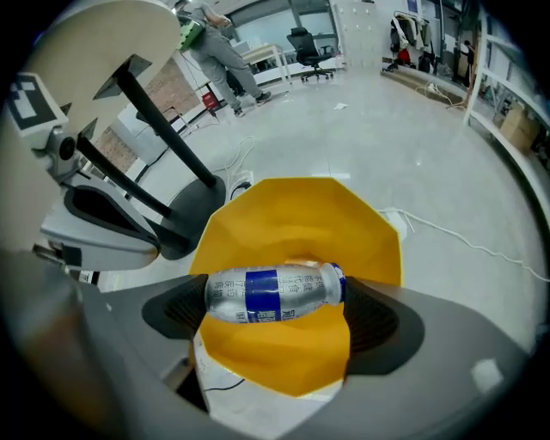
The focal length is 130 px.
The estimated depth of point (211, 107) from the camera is 322.1 centimetres.
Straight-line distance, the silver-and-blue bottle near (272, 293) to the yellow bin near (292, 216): 16.4 centimetres.
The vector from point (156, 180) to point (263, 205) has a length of 195.9 centimetres.
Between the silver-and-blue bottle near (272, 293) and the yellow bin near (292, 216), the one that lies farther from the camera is the yellow bin.
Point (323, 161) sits 56.0 centimetres from the camera.
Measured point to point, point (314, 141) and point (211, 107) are 452.4 centimetres apart.
